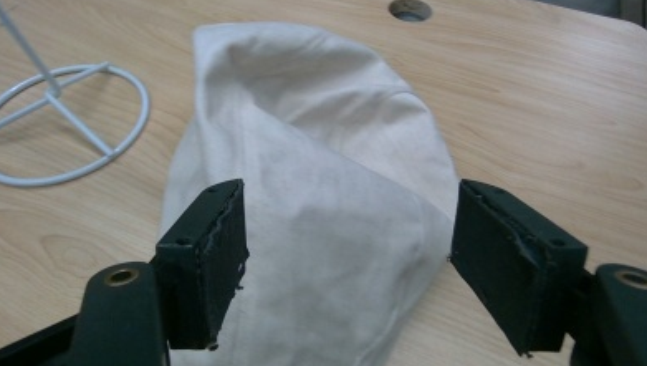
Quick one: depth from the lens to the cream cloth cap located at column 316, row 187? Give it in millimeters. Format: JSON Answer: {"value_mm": 173}
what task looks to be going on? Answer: Probably picking up the off-white fabric item, maybe to hang it on the wire stand.
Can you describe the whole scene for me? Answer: A piece of off-white fabric, possibly a hat or a bag, lies on a light wood-grain table between two dark gripper fingers. Part of a white wire stand with a round base is at the upper left. There's a round hole in the tabletop near the top edge.
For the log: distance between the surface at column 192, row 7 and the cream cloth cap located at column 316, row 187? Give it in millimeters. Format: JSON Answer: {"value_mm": 334}
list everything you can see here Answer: An off-white fabric item, a white wire stand, two dark gripper fingers and a wood-grain table with a round hole.
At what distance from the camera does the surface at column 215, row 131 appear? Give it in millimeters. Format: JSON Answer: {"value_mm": 166}
